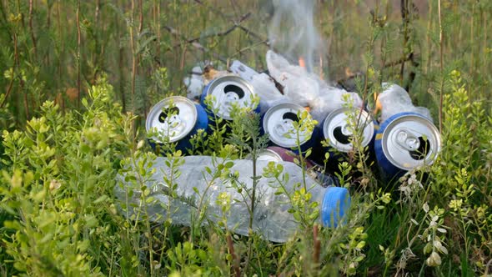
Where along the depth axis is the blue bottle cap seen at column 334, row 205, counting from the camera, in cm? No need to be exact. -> Approximately 61 cm.
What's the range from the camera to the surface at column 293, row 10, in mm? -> Approximately 957 mm.
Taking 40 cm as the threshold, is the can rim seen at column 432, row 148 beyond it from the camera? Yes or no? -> Yes.
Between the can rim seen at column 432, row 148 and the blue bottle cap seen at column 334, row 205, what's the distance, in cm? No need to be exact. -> Approximately 16 cm.
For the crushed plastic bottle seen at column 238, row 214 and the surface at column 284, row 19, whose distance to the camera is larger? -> The surface at column 284, row 19.
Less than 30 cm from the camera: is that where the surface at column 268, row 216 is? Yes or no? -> No.
